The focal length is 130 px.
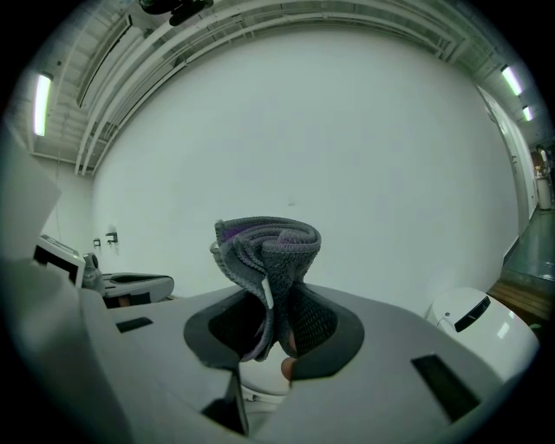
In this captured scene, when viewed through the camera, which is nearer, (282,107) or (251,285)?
(251,285)

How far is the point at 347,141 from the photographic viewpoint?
1.437 ft

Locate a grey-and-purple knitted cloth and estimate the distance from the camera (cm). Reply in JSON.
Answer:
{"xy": [268, 247], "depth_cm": 8.9}

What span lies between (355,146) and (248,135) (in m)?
0.447

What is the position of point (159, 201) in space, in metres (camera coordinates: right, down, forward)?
(-0.695, -0.099, 0.603)

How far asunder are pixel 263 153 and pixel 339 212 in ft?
1.227

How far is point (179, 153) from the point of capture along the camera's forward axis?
23.13 inches

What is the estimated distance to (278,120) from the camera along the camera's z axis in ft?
1.607

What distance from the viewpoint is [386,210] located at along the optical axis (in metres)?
0.408

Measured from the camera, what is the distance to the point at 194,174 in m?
0.555

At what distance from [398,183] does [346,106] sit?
40.3cm

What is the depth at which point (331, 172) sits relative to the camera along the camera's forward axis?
448 millimetres

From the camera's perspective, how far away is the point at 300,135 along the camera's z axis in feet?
1.547

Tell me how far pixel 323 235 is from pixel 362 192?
214 mm

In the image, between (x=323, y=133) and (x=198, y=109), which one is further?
(x=198, y=109)

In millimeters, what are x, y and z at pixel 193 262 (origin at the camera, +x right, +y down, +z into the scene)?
(-401, 207, 541)

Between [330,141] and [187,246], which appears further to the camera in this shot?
[187,246]

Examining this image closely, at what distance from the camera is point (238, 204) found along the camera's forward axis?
509 millimetres
